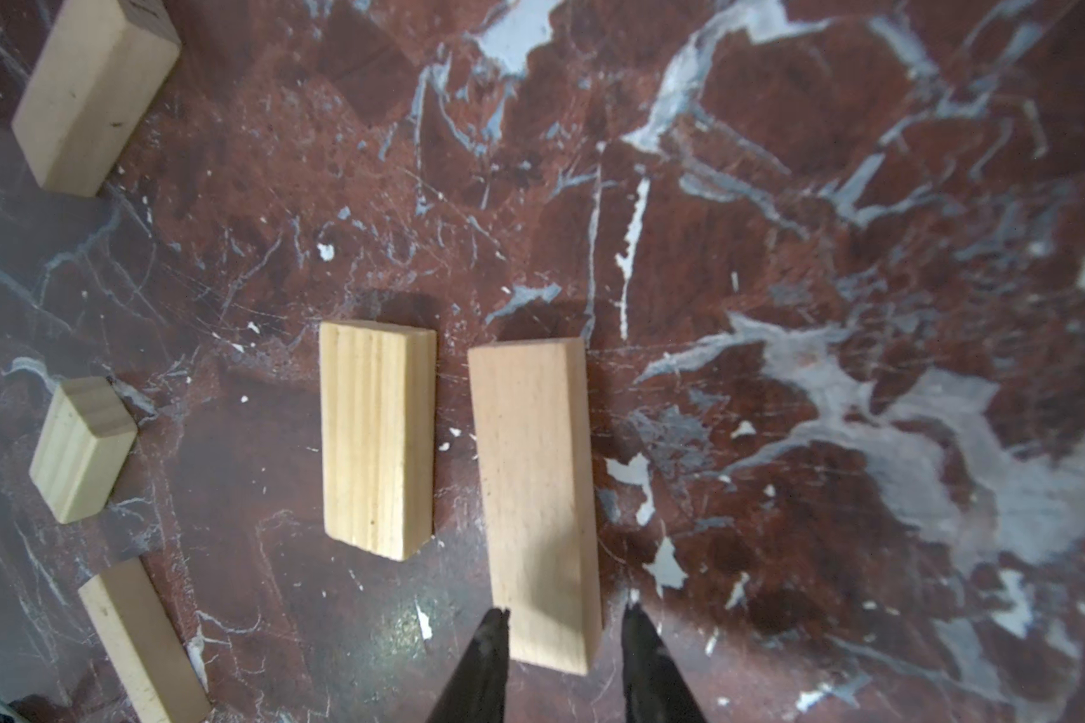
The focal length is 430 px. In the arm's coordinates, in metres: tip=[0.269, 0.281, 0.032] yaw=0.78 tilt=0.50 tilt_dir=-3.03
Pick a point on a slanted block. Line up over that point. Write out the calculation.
Slanted block: at (120, 598)
Spot straight below the gripper: (568, 605)
Error right in the image ≈ -0.212 m
Error up in the image ≈ -0.053 m
Image right, in the arm's axes = (cos(yaw), sin(yaw)) = (cos(0.78), sin(0.78)) = (0.711, 0.703)
Image up, in the arm's axes = (-sin(yaw), cos(yaw)) = (-0.703, 0.711)
Move = error right × image right + error up × image up = -0.212 × (0.711, 0.703) + (-0.053) × (-0.703, 0.711) = (-0.113, -0.187) m
New position = tip + move = (0.269, 0.281) + (-0.113, -0.187) = (0.156, 0.094) m
Distance to move = √((-0.113)² + (-0.187)²) = 0.218 m
Lined up already (within 0.02 m)? 0.218 ≥ 0.02, so no
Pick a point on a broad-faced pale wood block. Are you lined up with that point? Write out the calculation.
Broad-faced pale wood block: at (379, 360)
Spot straight below the gripper: (568, 605)
Error right in the image ≈ -0.052 m
Error up in the image ≈ 0.053 m
Image right, in the arm's axes = (cos(yaw), sin(yaw)) = (cos(0.78), sin(0.78)) = (0.711, 0.703)
Image up, in the arm's axes = (-sin(yaw), cos(yaw)) = (-0.703, 0.711)
Move = error right × image right + error up × image up = -0.052 × (0.711, 0.703) + 0.053 × (-0.703, 0.711) = (-0.074, 0.001) m
New position = tip + move = (0.269, 0.281) + (-0.074, 0.001) = (0.195, 0.282) m
Distance to move = √((-0.074)² + 0.001²) = 0.074 m
Lined up (within 0.02 m)? 0.074 ≥ 0.02, so no
